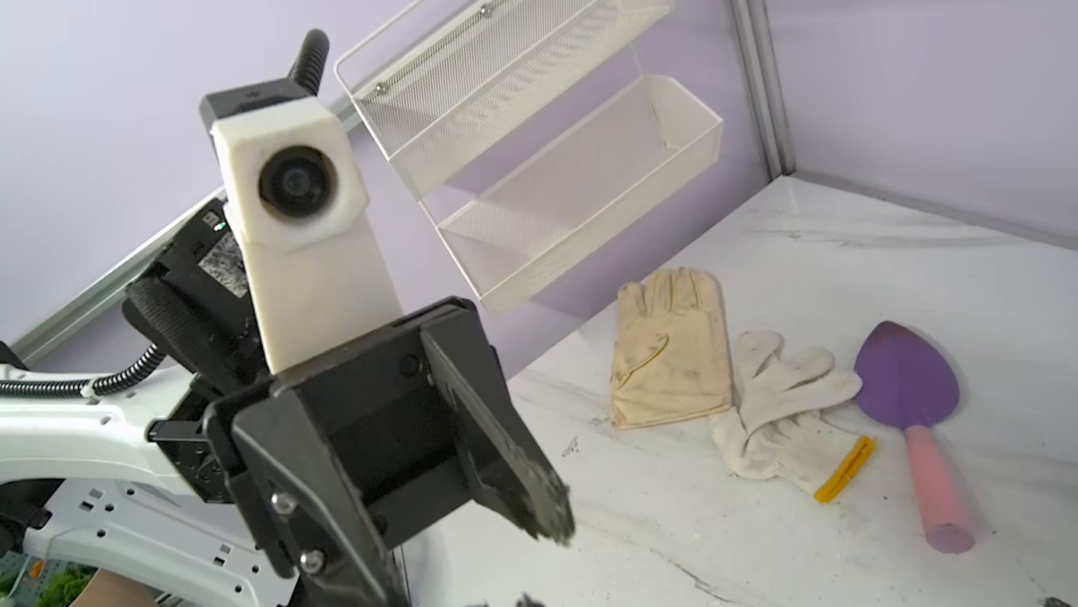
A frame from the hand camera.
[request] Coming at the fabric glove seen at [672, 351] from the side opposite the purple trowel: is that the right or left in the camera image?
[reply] left
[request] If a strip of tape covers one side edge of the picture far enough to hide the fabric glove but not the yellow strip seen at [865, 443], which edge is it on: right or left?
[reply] left
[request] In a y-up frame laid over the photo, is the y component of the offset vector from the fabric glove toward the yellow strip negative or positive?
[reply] negative
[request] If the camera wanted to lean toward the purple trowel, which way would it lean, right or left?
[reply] right
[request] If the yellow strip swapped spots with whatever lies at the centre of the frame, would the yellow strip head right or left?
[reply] left
